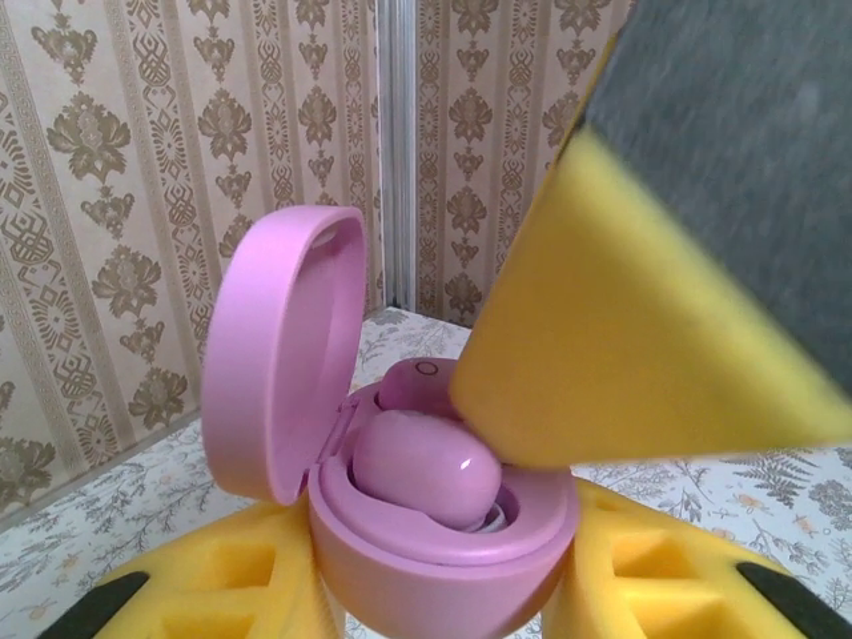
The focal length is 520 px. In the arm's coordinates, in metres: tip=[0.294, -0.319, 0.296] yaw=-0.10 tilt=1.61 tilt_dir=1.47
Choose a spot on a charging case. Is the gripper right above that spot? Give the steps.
Charging case: at (400, 559)
Spot straight below the gripper: (440, 510)
Offset right in the image ~ -0.005 m
Offset up in the image ~ -0.028 m
Image right, in the arm's axes = (cos(yaw), sin(yaw)) = (cos(-0.10), sin(-0.10)) = (0.995, -0.100)
Image up, in the arm's axes = (-sin(yaw), cos(yaw)) = (0.100, 0.995)
Move = offset right * image right + offset up * image up = -0.005 * (0.995, -0.100) + (-0.028) * (0.100, 0.995) = (-0.008, -0.027) m
New position = tip + move = (0.294, -0.319) + (-0.008, -0.027) = (0.286, -0.346) m
Distance to move = sqrt((-0.008)**2 + (-0.027)**2) = 0.028 m
Lined up (within 0.02 m)? 0.028 >= 0.02, so no
